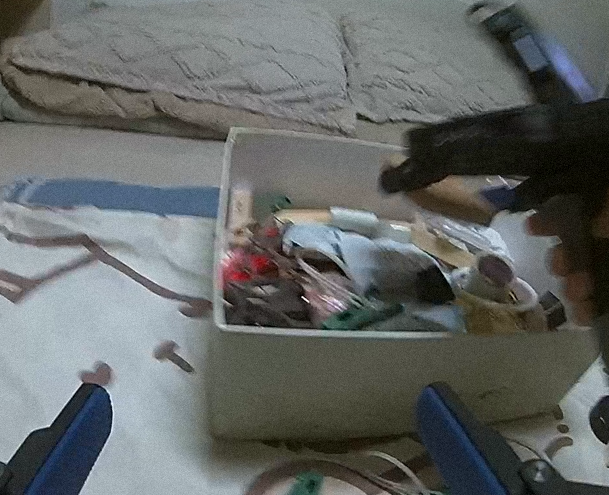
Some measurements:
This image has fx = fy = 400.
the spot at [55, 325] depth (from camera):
26.9 cm
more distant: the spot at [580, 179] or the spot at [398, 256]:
The spot at [398, 256]
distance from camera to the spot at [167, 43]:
67.6 cm
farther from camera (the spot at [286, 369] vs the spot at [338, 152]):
The spot at [338, 152]
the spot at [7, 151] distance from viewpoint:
50.8 cm
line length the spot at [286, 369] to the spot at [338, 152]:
26.8 cm
